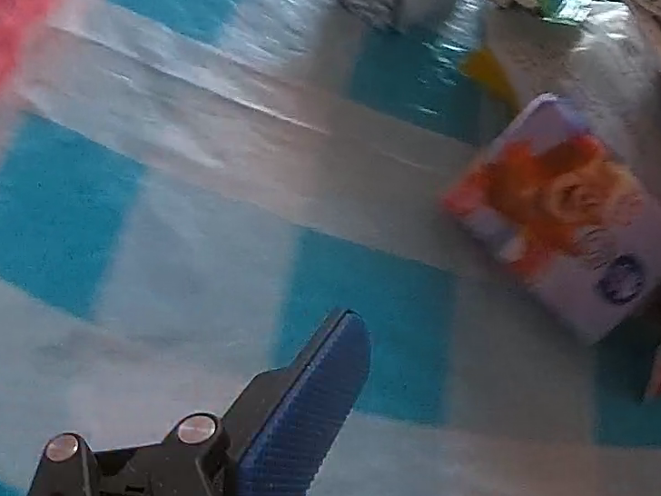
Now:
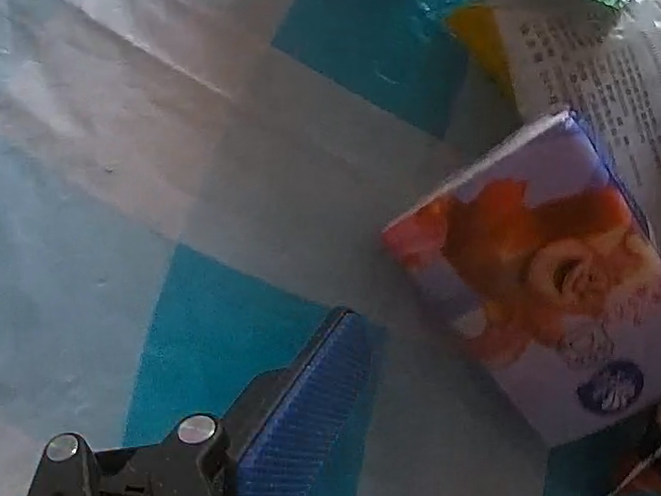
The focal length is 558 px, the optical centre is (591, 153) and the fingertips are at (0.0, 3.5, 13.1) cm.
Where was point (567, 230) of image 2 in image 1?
[563, 167]
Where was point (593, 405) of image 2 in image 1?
[611, 296]
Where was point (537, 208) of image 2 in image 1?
[540, 156]
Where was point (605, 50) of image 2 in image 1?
[573, 57]
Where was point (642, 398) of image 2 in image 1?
[646, 284]
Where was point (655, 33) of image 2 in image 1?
[611, 41]
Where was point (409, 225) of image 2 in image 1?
[460, 188]
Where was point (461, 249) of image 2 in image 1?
[497, 196]
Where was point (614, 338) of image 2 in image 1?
[614, 238]
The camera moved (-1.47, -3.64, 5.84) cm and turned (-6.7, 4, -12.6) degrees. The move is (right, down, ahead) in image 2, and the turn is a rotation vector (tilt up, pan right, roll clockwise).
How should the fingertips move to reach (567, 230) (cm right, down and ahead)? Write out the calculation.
Same point in image 1: (563, 167)
Lens distortion: small
Corrected for the turn = (563, 167) rotated by (6.7, -4, 12.6) degrees = (529, 91)
Parallax in y = 91 - 230 = -139 px
Pixels from centre = 91 - 153 = -62 px
Depth = (focal length * move down - pixels from centre * move ahead) / parallax = (558 * (-3.64) - (-62) * 5.84) / (-139) = (-2031.12 - (-362.08)) / (-139) = -1669.04 / (-139) = 12.0 cm
Right of the camera = (x - centre x) * depth / focal length = (567 - 591) * 12.0 / 558 = -0.5 cm
Down from the camera = (y - centre y) * depth / focal length = (230 - 153) * 12.0 / 558 = 1.7 cm
Offset = (right, down, depth) - fingertips = (-0.5, 1.7, 12.0) - (0.0, 3.5, 13.1) = (-0.5, -1.8, -1.1) cm
Between the fingers? no
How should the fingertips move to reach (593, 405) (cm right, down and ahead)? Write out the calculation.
Same point in image 1: (611, 296)
Lens distortion: too large to triangulate
Depth by eye ~ 12.7 cm
Right of the camera ~ 0.1 cm
Down from the camera ~ 6.2 cm
Offset = (right, down, depth) - fingertips = (0.1, 6.2, 12.7) - (0.0, 3.5, 13.1) = (0.1, 2.7, -0.4) cm
Between the fingers? no
